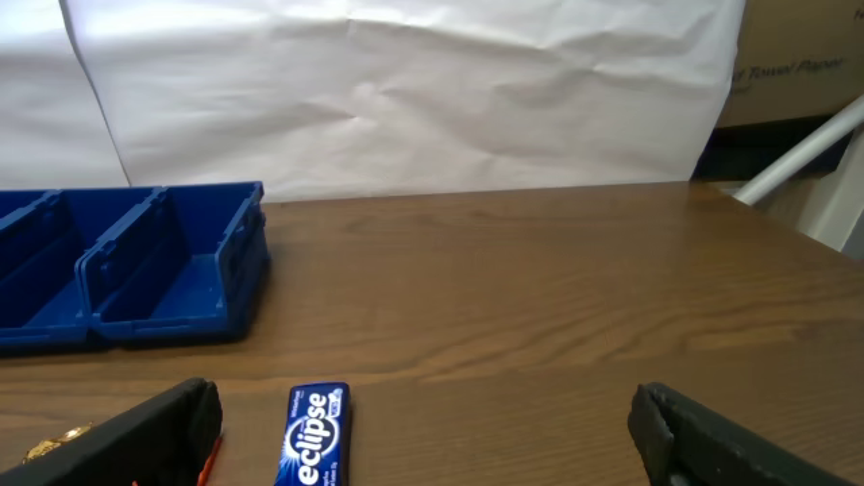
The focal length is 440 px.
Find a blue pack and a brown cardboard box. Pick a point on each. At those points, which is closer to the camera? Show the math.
Blue pack: pixel (313, 459), depth ≈ 24.8 cm
Brown cardboard box: pixel (799, 62), depth ≈ 67.5 cm
Comparison: 24.8 < 67.5
Answer: blue pack
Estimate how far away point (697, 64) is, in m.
0.58
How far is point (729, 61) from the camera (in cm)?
58.2
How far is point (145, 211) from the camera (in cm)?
39.2
